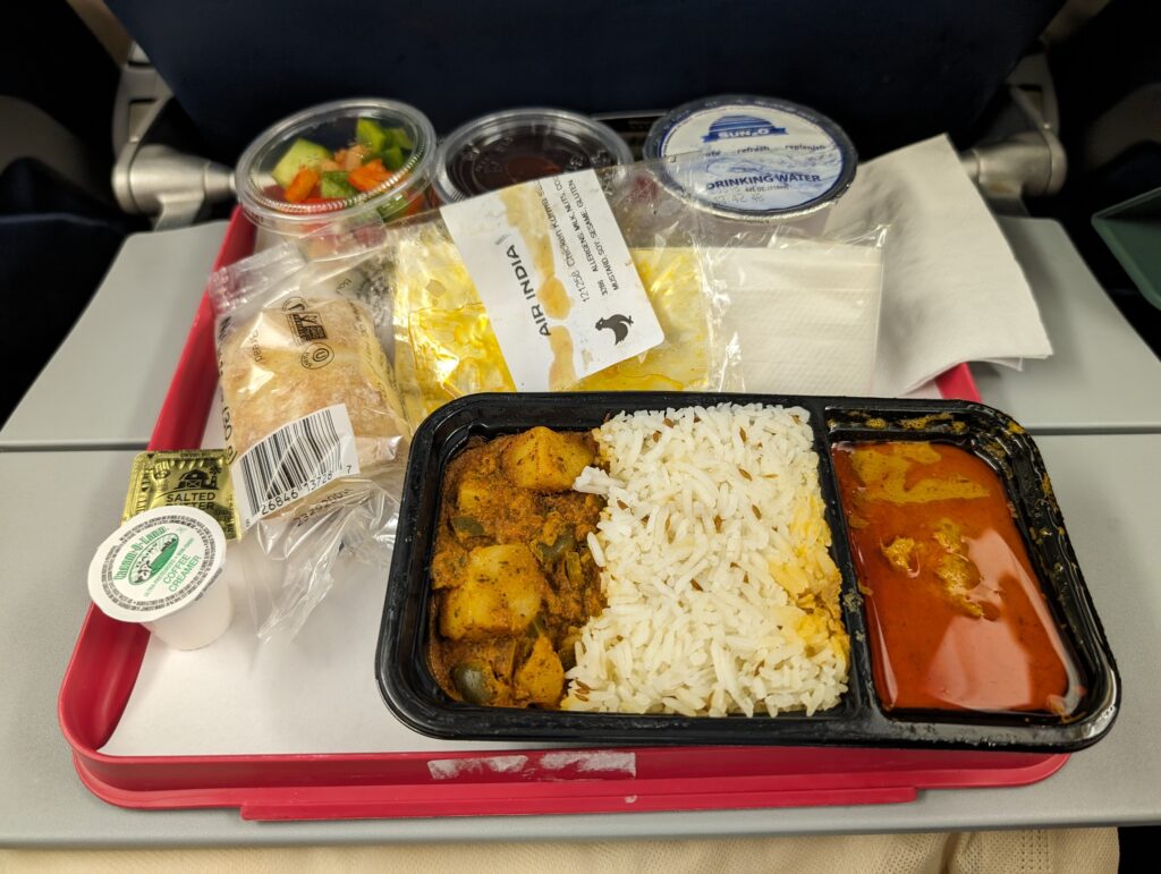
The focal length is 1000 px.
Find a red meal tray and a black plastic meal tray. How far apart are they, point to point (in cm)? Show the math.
Red meal tray: pixel (471, 769), depth ≈ 29.4 cm
Black plastic meal tray: pixel (759, 729), depth ≈ 26.6 cm
Gap in the image plane ≈ 8.2 cm
Depth gap = 29.4 - 26.6 = 2.8 cm
Straight-line distance = √(gap in the image plane² + depth gap²) = √(8.2² + 2.8²) = 8.7 cm
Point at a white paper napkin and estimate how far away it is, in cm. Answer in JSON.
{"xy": [939, 271], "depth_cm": 39.2}
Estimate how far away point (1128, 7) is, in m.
0.459
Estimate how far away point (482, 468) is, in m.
0.320
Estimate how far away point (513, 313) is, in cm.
36.0
